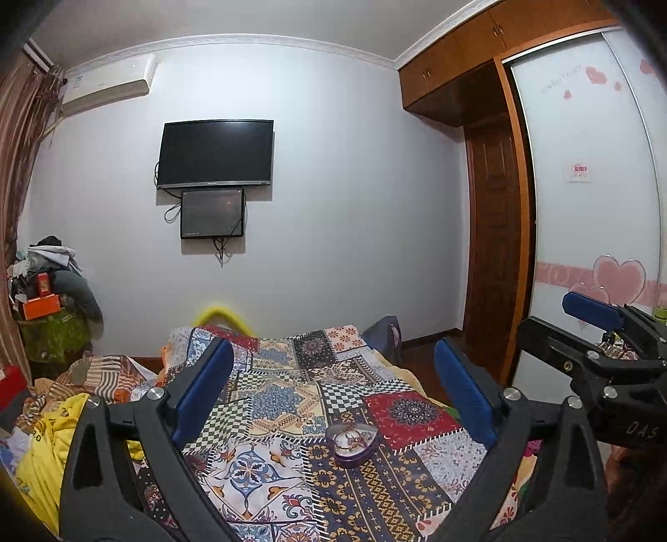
camera range to the patchwork bedspread at (292, 400) ... 0.53 metres
the wooden door at (496, 250) / the wall TV at (215, 154) distance ... 2.17 metres
3D dist the small purple heart-shaped jewelry box at (352, 443) to pixel (487, 341) ... 2.01 metres
